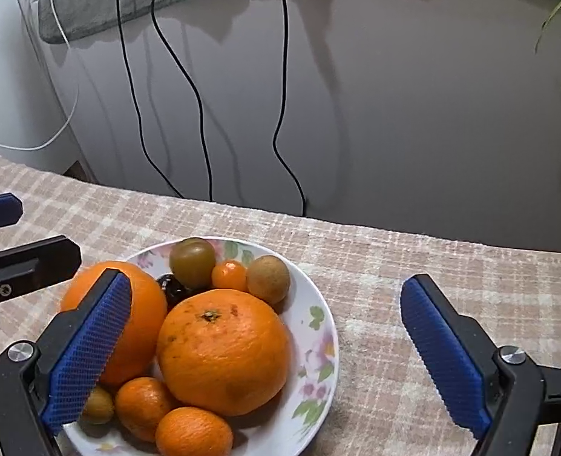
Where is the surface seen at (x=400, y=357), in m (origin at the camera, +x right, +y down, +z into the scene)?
(0.077, 0.085, 0.222)

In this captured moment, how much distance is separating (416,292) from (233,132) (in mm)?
433

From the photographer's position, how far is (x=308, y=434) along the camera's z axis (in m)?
0.167

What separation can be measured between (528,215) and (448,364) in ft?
1.535

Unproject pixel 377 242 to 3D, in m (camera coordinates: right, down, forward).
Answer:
(0.077, 0.013, 0.290)

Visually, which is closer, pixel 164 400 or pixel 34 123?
pixel 164 400

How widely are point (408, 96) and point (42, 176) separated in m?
0.452

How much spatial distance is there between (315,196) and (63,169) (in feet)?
1.552

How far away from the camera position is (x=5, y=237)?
1.074 feet

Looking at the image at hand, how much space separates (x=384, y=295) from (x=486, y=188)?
0.907ft

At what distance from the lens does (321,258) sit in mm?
284

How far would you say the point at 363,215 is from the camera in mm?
533

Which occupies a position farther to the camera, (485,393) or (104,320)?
(104,320)

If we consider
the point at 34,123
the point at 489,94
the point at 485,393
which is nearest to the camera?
the point at 485,393

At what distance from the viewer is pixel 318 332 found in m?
0.212

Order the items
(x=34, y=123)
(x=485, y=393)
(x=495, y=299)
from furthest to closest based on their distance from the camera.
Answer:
(x=34, y=123) → (x=495, y=299) → (x=485, y=393)

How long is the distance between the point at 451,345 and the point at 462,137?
379 mm

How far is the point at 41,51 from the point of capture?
48.1cm

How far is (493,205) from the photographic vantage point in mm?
444

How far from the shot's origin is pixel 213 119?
0.491 meters

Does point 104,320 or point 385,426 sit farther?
point 385,426

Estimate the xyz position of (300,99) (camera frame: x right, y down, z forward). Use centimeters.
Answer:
(2.5, -15.3, 42.6)

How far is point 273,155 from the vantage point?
0.506m
